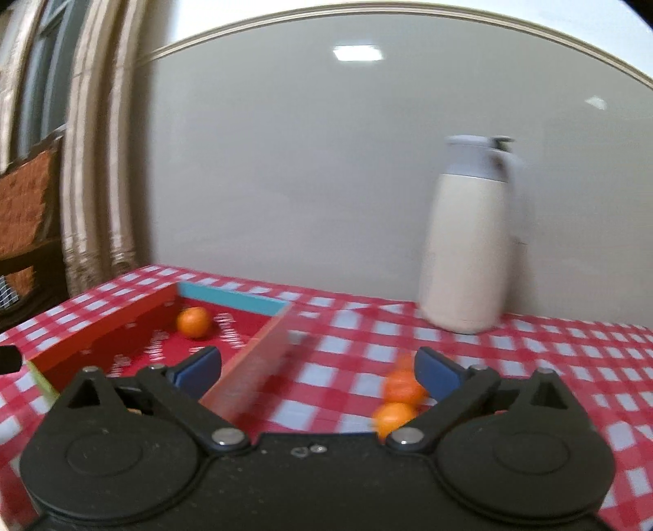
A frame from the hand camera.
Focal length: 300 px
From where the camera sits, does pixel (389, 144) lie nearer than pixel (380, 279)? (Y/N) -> Y
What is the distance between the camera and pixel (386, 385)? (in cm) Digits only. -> 24.3
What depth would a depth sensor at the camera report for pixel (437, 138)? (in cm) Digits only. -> 43.3
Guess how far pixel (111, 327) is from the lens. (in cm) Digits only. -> 26.4
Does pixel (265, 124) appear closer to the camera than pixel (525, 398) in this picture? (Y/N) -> N
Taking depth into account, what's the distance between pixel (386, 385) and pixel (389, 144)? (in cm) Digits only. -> 38.2
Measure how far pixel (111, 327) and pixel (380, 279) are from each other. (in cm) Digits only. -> 42.4
